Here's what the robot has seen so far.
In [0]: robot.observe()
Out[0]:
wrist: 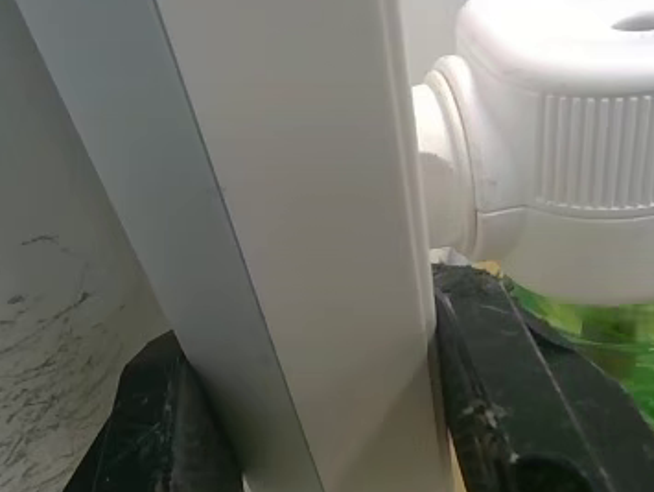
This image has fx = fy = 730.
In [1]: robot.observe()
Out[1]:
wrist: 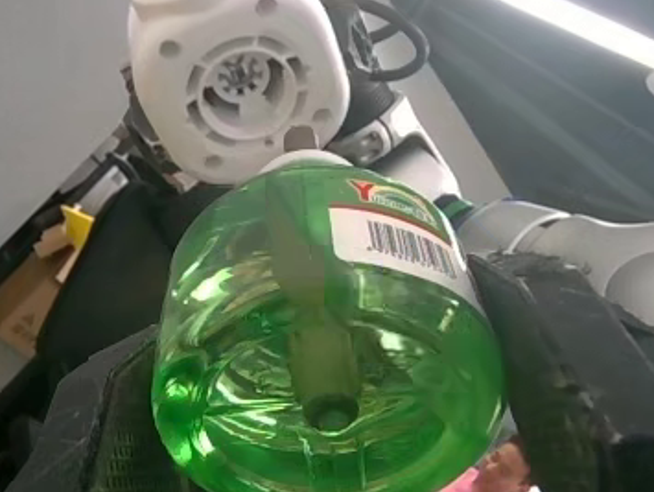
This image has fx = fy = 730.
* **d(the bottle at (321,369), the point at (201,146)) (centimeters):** 12.6
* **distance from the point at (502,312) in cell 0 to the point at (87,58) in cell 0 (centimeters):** 4.9
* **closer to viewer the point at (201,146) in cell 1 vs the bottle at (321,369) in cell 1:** bottle at (321,369) in cell 1
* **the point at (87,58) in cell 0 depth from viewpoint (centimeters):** 5.9
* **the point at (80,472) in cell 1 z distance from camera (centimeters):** 6.9
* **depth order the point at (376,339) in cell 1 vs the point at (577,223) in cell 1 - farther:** point at (577,223) in cell 1
